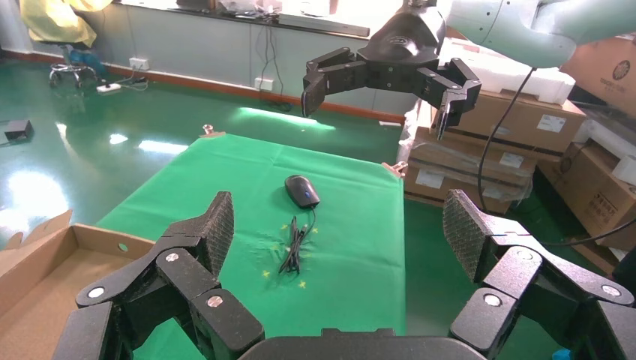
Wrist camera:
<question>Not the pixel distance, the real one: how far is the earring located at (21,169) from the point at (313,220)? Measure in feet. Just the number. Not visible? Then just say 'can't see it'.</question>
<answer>can't see it</answer>
